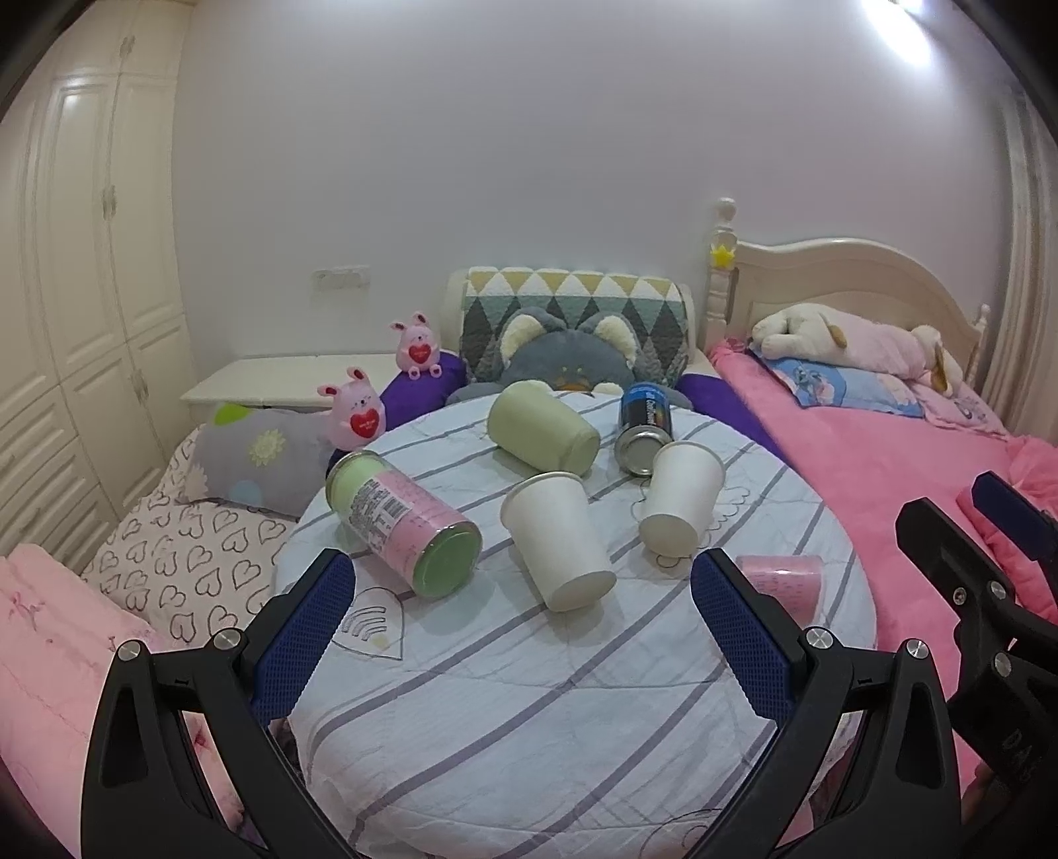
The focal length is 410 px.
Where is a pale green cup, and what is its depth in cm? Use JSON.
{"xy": [543, 427], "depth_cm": 40.3}
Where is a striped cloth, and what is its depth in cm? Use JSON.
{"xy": [529, 694], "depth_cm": 21.8}
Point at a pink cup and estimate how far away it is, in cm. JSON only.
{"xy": [791, 585], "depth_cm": 21.9}
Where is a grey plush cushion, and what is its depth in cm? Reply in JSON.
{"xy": [569, 361], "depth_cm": 100.5}
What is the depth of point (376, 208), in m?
1.157
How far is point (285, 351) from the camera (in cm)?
146.9
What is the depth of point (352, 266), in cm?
127.2
